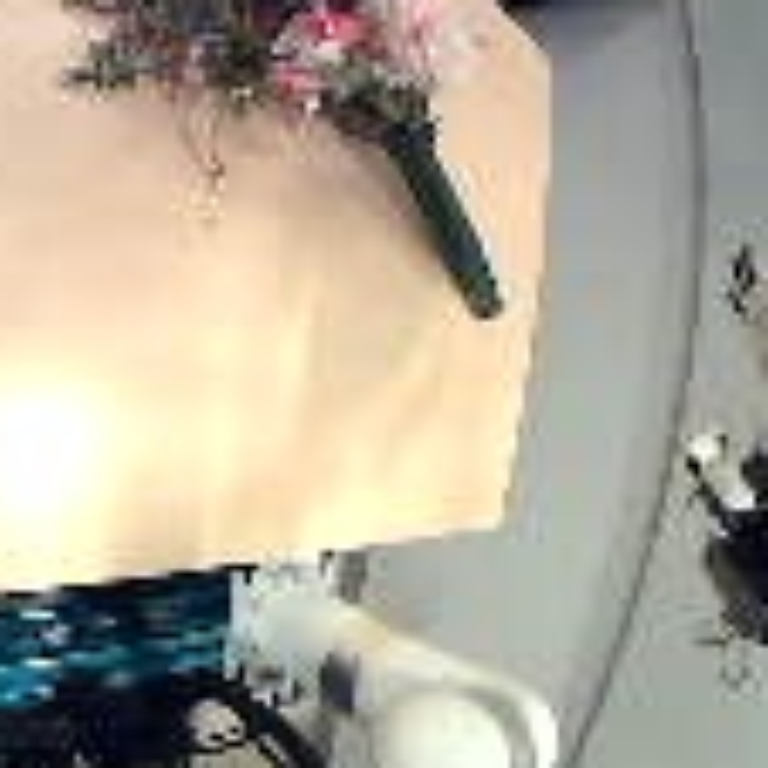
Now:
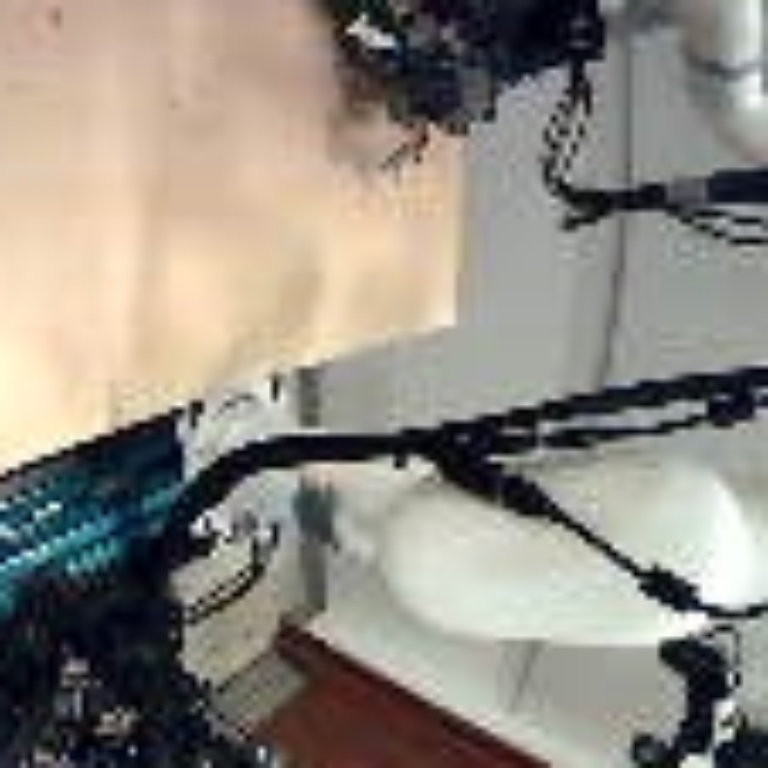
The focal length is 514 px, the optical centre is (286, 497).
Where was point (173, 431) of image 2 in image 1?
[227, 584]
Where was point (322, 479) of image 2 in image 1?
[350, 653]
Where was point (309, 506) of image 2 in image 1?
[333, 675]
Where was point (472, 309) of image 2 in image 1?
[517, 517]
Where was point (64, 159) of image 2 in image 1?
[194, 344]
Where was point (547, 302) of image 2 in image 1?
[593, 516]
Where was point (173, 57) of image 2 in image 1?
[298, 271]
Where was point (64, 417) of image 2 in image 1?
[142, 554]
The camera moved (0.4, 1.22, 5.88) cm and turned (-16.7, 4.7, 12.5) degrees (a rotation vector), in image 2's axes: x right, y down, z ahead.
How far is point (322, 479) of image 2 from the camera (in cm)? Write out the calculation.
In image 1: (350, 653)
Lens distortion: small
Without the rotation = (350, 653) rotated by (16.7, -4.7, -12.5) degrees = (321, 487)
Parallax in y = 487 - 479 = 8 px, too small to triangulate
Estimated depth: about 41.1 cm
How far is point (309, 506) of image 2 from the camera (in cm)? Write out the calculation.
In image 1: (333, 675)
Lens distortion: small
Without the rotation = (333, 675) rotated by (16.7, -4.7, -12.5) degrees = (309, 510)
Parallax in y = 510 - 506 = 4 px, too small to triangulate
Estimated depth: about 42.7 cm
